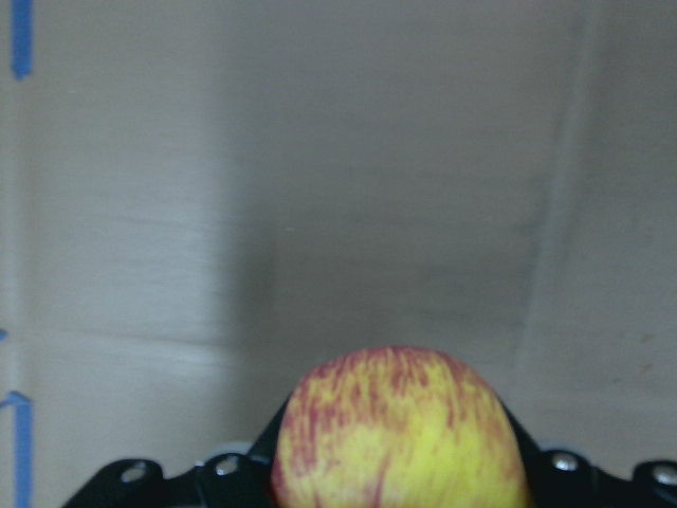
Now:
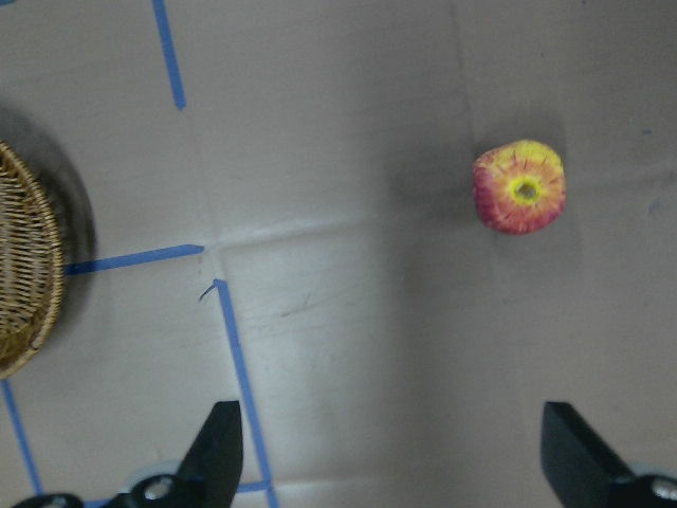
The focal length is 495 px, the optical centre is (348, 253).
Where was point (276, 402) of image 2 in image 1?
out of view
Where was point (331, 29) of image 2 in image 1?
[212, 19]
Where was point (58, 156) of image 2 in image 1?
out of view
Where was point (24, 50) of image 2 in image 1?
out of view
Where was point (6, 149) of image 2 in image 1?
out of view
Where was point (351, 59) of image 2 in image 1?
[241, 91]
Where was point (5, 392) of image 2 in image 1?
out of view
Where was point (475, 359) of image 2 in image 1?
out of view
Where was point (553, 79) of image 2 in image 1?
[619, 231]
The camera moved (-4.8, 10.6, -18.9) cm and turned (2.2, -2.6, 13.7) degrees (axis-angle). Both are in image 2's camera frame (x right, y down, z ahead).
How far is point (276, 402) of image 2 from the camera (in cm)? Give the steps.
Same point in image 1: out of view, so can't triangulate
Depth ≈ 44.3 cm
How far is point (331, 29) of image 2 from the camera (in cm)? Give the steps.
Same point in image 1: (212, 19)
Lens distortion: small
With the camera's turn undone = (212, 19) rotated by (-2.2, 2.6, -13.7) degrees = (190, 79)
Shift in x = 190 − 331 = -141 px
Pixels from centre = 190 − 348 = -158 px
Depth = (focal length × move right − pixels from centre × move ahead) ÷ shift = (495 × (-4.8) − (-158) × (-18.9)) ÷ (-141) = (-2376 − 2986.2) ÷ (-141) = -5362.2 ÷ (-141) = 38.0 cm
